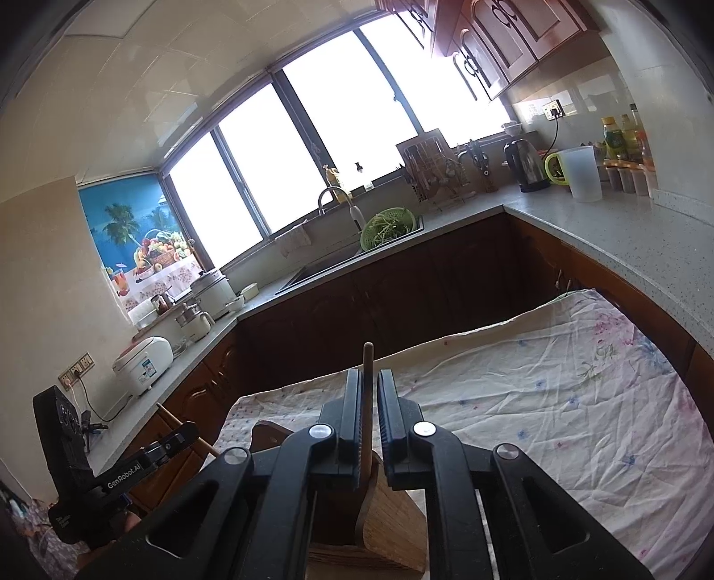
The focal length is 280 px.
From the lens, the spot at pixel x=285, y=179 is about 1.79 metres away.
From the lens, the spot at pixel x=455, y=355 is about 0.41 metres away.
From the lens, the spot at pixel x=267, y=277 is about 1.93 metres away.
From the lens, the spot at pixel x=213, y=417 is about 1.06 metres away.
